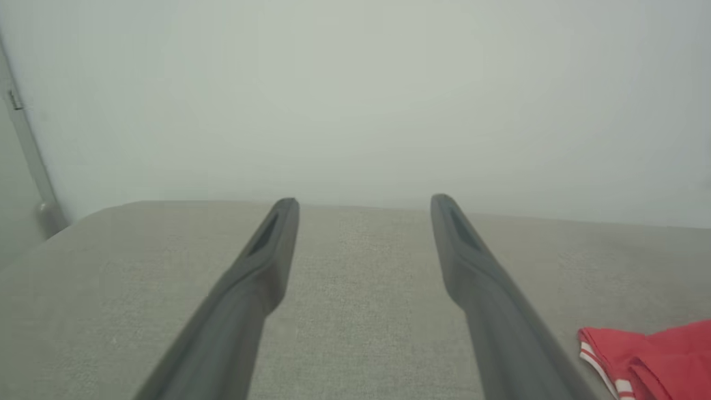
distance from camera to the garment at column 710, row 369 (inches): 9.1
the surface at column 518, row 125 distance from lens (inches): 24.3
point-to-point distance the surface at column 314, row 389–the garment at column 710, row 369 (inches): 11.9
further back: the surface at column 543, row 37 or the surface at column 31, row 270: surface at column 543, row 37
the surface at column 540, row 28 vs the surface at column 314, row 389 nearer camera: surface at column 314, row 389
